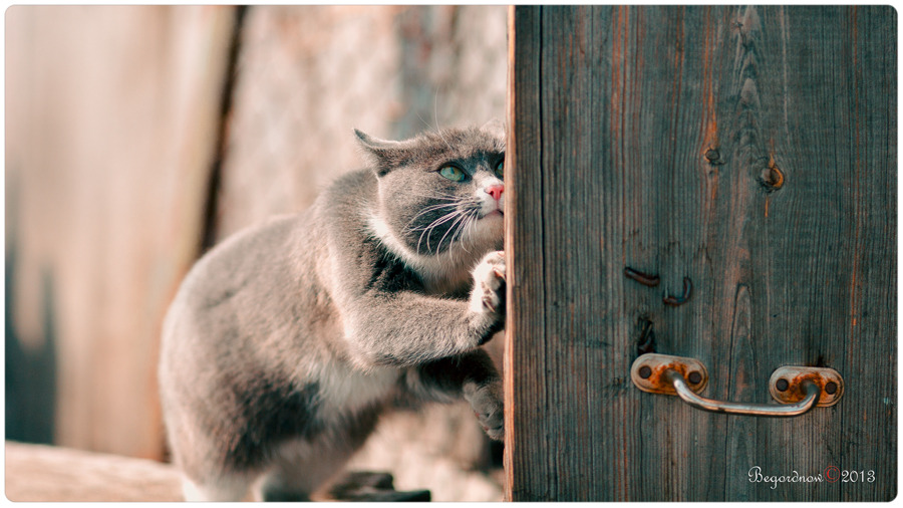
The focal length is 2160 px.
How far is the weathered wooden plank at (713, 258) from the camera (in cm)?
140.5
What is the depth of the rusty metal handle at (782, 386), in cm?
140.7
